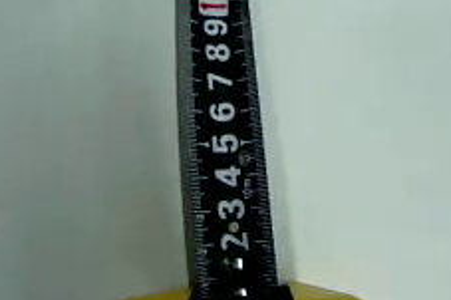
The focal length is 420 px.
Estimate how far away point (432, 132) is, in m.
0.14
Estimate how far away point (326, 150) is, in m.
0.14
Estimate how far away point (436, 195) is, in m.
0.13
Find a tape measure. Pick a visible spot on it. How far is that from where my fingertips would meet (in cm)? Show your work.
Where the fingertips would meet: pixel (238, 283), depth ≈ 12.5 cm
Tape measure: pixel (221, 124), depth ≈ 13.0 cm
Forward = object depth − fingertip depth = 13.0 − 12.5 = 0.5 cm
Right of the fingertips ≈ -0.6 cm
Down from the fingertips ≈ -5.1 cm
Straight-line distance = √(forward² + right² + down²) = √(0.5² + (-0.6)² + (-5.1)²) = 5.2 cm
